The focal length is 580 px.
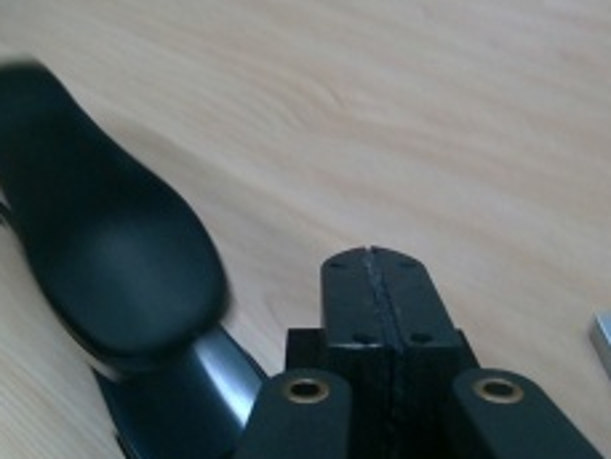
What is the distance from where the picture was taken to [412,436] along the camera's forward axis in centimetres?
7.5

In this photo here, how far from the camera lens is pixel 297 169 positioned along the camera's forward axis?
27.6 cm

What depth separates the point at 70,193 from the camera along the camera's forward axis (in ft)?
0.63

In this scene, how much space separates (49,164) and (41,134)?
0.060 ft

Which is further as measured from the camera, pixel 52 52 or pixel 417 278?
pixel 52 52

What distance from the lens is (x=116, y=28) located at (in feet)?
1.27

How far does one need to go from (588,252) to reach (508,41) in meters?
0.16

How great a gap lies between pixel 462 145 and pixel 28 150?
0.613 ft

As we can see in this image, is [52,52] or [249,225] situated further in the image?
[52,52]

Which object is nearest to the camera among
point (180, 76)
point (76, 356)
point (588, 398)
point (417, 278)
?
point (417, 278)

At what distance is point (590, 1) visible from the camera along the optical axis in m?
0.36

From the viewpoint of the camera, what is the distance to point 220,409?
160 millimetres

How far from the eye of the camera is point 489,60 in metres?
0.33

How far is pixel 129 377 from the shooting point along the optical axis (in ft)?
0.55

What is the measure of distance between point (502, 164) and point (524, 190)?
0.75 inches

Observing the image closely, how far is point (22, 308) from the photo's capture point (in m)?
0.23

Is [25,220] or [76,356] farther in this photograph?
[76,356]

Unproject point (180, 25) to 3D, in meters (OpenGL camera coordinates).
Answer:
(-0.081, 0.132, -0.383)

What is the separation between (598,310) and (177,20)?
0.31 metres

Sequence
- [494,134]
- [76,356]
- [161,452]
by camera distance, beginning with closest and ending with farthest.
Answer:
[161,452] < [76,356] < [494,134]

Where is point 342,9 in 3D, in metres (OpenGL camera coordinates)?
(0.024, 0.141, -0.378)

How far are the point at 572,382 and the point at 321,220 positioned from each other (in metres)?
0.12

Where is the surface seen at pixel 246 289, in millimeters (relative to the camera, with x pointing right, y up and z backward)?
(-23, -24, -229)
